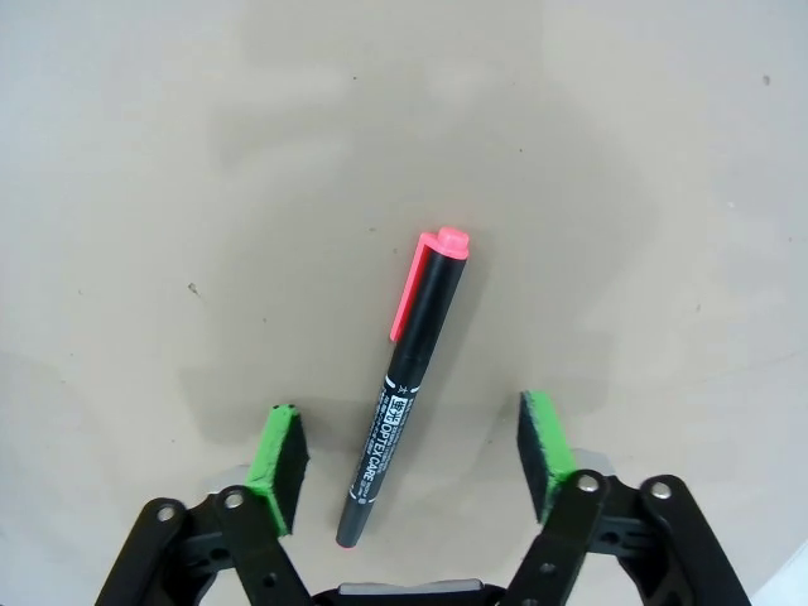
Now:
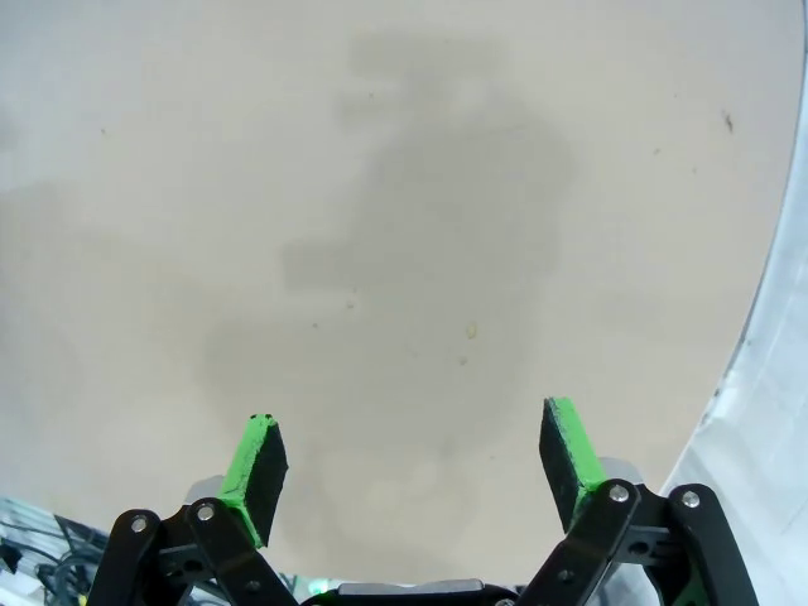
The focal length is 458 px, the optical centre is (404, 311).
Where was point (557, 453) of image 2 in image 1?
on the gripper
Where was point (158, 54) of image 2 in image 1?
[341, 155]
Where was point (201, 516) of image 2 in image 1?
on the gripper
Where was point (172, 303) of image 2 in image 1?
[320, 541]
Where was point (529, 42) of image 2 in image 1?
out of view
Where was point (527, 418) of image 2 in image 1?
hidden
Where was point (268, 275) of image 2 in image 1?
[482, 519]
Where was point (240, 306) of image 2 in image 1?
[429, 546]
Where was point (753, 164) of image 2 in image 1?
out of view
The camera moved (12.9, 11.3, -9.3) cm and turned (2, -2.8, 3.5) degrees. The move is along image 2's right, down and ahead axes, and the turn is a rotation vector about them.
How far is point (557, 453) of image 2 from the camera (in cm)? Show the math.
Same point in image 1: it moves with the camera, so can't triangulate
Depth by eye ≈ 11.6 cm
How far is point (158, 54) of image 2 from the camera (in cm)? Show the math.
Same point in image 1: (341, 155)
Lens distortion: too large to triangulate
Depth by eye ≈ 20.7 cm
